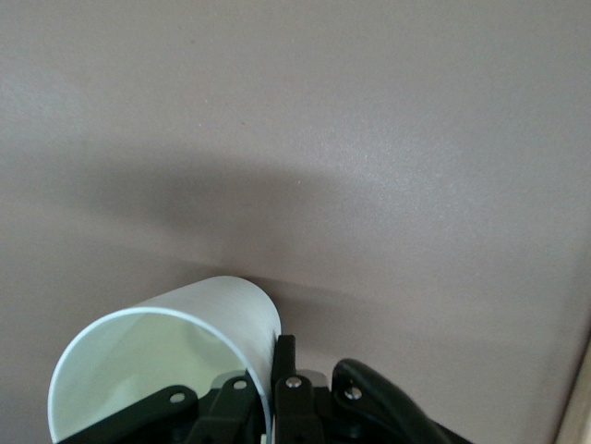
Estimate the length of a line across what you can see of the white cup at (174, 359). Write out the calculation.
True span ≈ 7.1 cm
Edge pixels: (59, 359), (271, 359)
Span in pixels = 271 − 59 = 212 px
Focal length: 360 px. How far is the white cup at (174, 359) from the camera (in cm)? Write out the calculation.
Depth = focal length × true span ÷ span in pixels = 360 × 7.1 ÷ 212 = 12.1 cm
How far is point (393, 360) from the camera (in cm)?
20.0
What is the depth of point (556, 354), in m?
0.198
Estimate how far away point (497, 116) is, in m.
0.185
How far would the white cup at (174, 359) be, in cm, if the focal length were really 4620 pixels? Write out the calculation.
Depth = focal length × true span ÷ span in pixels = 4620 × 7.1 ÷ 212 = 154.7 cm
